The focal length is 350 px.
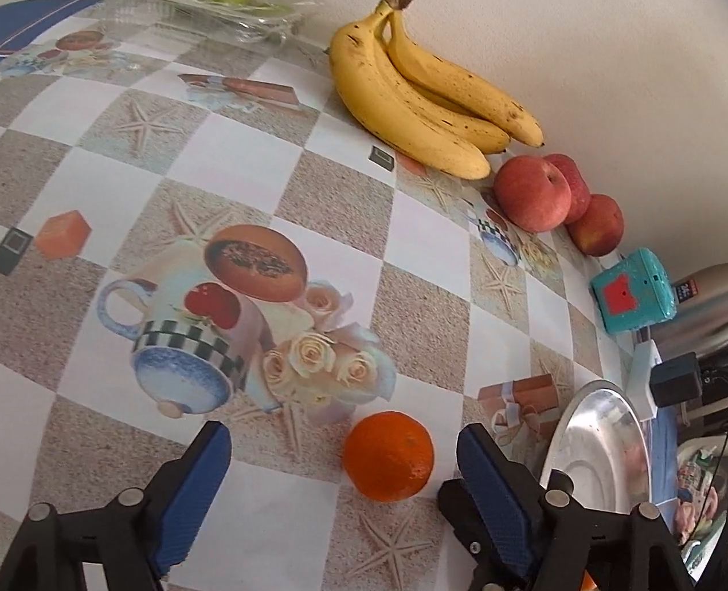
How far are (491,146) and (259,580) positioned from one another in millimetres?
357

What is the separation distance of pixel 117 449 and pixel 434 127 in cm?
28.3

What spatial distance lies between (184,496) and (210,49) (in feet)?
1.071

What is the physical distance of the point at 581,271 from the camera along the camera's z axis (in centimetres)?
35.4

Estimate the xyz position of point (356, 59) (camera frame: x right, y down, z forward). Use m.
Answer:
(-0.002, -0.181, 0.225)

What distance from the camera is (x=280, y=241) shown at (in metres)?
0.179

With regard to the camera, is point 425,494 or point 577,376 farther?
point 577,376

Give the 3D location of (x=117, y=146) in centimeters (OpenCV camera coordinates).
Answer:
(-13.8, -9.0, 15.3)

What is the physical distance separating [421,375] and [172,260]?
141 mm

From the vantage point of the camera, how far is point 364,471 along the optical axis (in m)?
0.126

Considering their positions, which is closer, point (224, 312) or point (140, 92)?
point (224, 312)

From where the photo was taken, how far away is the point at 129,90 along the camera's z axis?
170 millimetres

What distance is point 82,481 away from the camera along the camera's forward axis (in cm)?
9.0

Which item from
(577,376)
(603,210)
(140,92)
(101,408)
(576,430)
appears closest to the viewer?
(101,408)

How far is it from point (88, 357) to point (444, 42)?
0.398 m

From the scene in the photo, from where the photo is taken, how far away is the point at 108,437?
105 millimetres

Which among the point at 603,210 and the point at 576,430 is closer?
the point at 576,430

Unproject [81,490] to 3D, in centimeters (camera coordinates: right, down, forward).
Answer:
(-11.1, 7.4, 8.9)

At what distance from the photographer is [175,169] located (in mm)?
166

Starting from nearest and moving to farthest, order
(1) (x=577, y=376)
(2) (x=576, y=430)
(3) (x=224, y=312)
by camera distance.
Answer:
1. (3) (x=224, y=312)
2. (2) (x=576, y=430)
3. (1) (x=577, y=376)

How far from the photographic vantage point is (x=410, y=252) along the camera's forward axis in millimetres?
217

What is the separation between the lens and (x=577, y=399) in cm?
19.9

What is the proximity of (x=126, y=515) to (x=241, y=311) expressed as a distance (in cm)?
10.9
